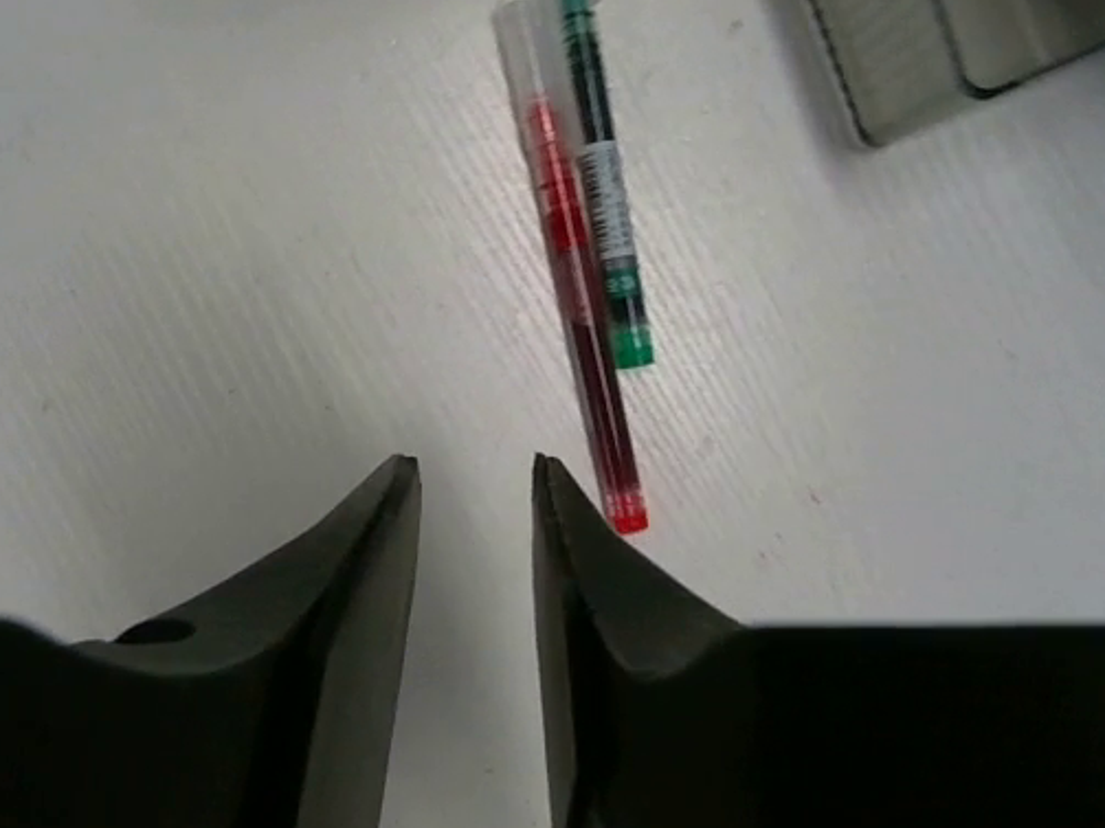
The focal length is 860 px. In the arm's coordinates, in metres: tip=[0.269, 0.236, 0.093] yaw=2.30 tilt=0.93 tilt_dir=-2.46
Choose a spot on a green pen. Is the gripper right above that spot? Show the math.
Green pen: pixel (600, 172)
Going straight down, the gripper lands at: (465, 456)
Offset right in the image ≈ 0.033 m
Offset up in the image ≈ 0.073 m
Image right, in the arm's axes = (cos(yaw), sin(yaw)) = (cos(2.30), sin(2.30)) = (-0.666, 0.746)
Image up, in the arm's axes = (-sin(yaw), cos(yaw)) = (-0.746, -0.666)
Move = offset right × image right + offset up × image up = 0.033 × (-0.666, 0.746) + 0.073 × (-0.746, -0.666) = (-0.076, -0.024) m
Target = tip + move = (0.269, 0.236) + (-0.076, -0.024) = (0.193, 0.212) m
Length of the move = √((-0.076)² + (-0.024)²) = 0.080 m
Lined up (within 0.02 m)? 0.080 ≥ 0.02, so no
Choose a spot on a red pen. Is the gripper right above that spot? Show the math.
Red pen: pixel (576, 280)
Going straight down, the gripper lands at: (465, 456)
Offset right in the image ≈ 0.028 m
Offset up in the image ≈ 0.046 m
Image right, in the arm's axes = (cos(yaw), sin(yaw)) = (cos(2.30), sin(2.30)) = (-0.666, 0.746)
Image up, in the arm's axes = (-sin(yaw), cos(yaw)) = (-0.746, -0.666)
Move = offset right × image right + offset up × image up = 0.028 × (-0.666, 0.746) + 0.046 × (-0.746, -0.666) = (-0.053, -0.010) m
Target = tip + move = (0.269, 0.236) + (-0.053, -0.010) = (0.216, 0.226) m
Length of the move = √((-0.053)² + (-0.010)²) = 0.054 m
Lined up (within 0.02 m)? 0.054 ≥ 0.02, so no
